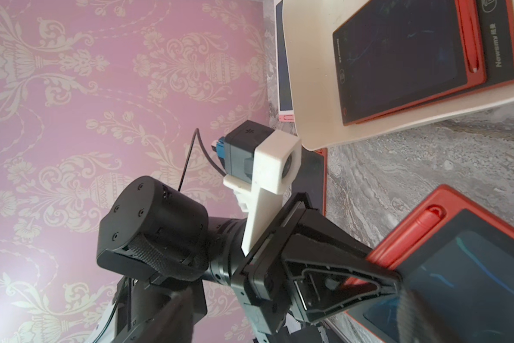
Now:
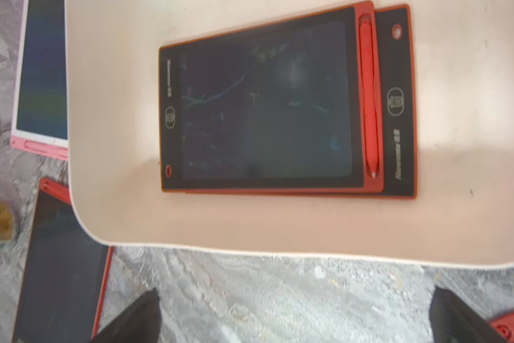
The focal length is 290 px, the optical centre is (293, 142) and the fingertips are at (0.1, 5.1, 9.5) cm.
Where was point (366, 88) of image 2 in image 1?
out of view
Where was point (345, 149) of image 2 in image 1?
[450, 56]
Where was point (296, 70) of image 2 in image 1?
[409, 10]
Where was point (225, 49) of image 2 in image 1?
[366, 15]
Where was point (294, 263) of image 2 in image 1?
[429, 161]
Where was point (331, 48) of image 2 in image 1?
out of view
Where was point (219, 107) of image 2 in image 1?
[367, 58]
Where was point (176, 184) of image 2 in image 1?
[350, 119]
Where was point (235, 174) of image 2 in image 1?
[381, 101]
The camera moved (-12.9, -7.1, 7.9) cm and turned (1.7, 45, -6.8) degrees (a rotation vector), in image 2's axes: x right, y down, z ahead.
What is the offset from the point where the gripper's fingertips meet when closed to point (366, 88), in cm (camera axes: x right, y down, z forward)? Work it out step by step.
Same point in image 1: out of view, so can't triangulate
Estimated depth ~ 23.5 cm
Right of the camera ~ 5.9 cm
Down from the camera ~ -4.0 cm
Offset = (right, down, depth) - fingertips = (5.9, -4.0, 23.5) - (0.1, 5.1, 9.5) = (5.8, -9.1, 14.0) cm
Between the fingers? no
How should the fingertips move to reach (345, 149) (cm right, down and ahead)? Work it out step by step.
Same point in image 1: (450, 56)
Lens distortion: small
With the camera's turn undone = (450, 56) rotated by (-1.7, -45, 6.8) degrees = (215, 77)
Shift in x = 215 - 345 = -130 px
Pixels from centre = 215 - 293 = -78 px
Depth = (focal length * move right - pixels from centre * move ahead) / shift = (290 * (-12.9) - (-78) * 7.9) / (-130) = (-3741 - (-616.2)) / (-130) = -3124.8 / (-130) = 24.0 cm
Right of the camera = (x - centre x) * depth / focal length = (345 - 293) * 24.0 / 290 = 4.3 cm
Down from the camera = (y - centre y) * depth / focal length = (149 - 142) * 24.0 / 290 = 0.6 cm
Offset = (right, down, depth) - fingertips = (4.3, 0.6, 24.0) - (0.1, 5.1, 9.5) = (4.2, -4.5, 14.5) cm
Between the fingers? no
